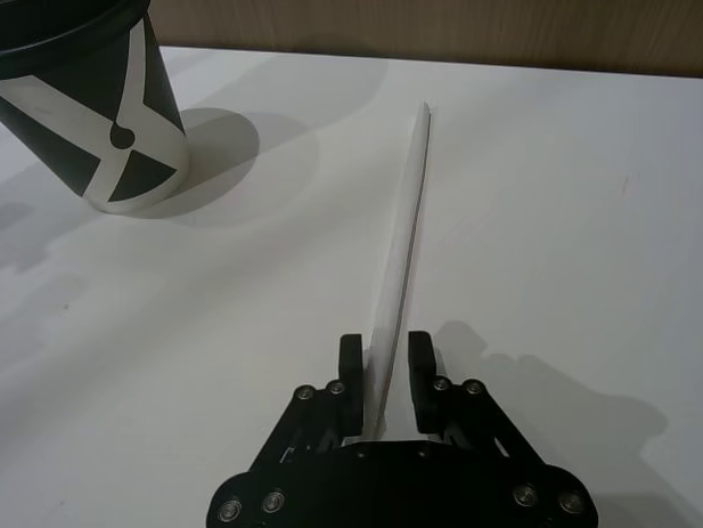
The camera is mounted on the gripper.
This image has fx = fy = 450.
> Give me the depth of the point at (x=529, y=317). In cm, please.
It's roughly 18.6 cm from the lens.
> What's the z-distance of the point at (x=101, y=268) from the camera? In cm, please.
Its depth is about 21.9 cm.
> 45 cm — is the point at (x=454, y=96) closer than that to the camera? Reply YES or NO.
YES
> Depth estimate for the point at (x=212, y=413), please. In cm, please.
Estimated at 17.2 cm.
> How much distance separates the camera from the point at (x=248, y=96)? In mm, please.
The depth is 295 mm.
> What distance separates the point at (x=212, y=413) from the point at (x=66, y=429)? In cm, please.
Just about 5.7 cm.
